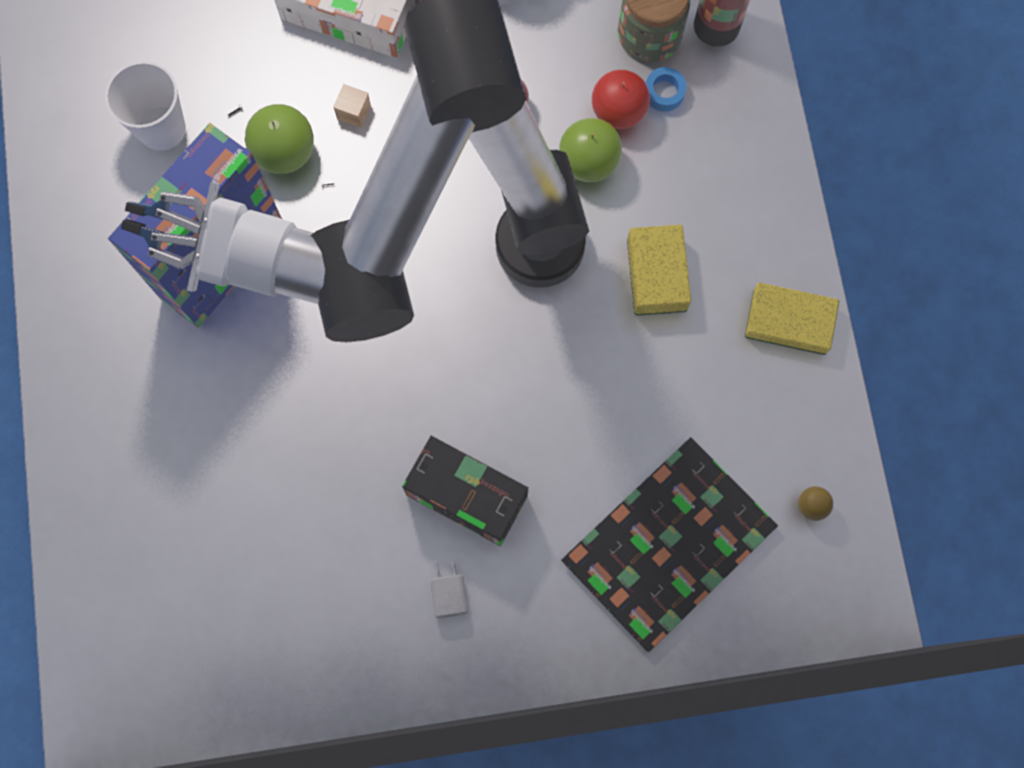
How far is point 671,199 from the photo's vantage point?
5.240ft

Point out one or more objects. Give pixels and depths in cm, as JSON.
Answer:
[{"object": "ball", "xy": [815, 503], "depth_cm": 146.9}, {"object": "sponge", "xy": [658, 270], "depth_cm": 153.5}]

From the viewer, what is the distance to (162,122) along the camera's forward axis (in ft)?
5.005

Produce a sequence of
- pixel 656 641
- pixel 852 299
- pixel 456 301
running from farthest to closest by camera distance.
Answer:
pixel 852 299 → pixel 456 301 → pixel 656 641

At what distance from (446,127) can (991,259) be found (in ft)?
5.916

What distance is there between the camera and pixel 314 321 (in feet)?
5.115

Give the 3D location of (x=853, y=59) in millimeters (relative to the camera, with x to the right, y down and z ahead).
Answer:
(706, -670, 2682)

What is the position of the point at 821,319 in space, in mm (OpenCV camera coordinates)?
(366, -76, 1534)

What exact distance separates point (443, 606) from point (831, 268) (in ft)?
2.030

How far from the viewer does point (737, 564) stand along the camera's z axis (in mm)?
1477

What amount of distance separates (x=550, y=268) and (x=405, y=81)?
0.318 m

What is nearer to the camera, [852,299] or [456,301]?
[456,301]

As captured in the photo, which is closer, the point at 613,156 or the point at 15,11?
the point at 613,156

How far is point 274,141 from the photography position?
153.5cm

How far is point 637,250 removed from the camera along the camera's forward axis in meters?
1.541

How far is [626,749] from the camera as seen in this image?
235.5 cm

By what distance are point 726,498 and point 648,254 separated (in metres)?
0.301

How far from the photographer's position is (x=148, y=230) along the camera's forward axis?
3.929 ft
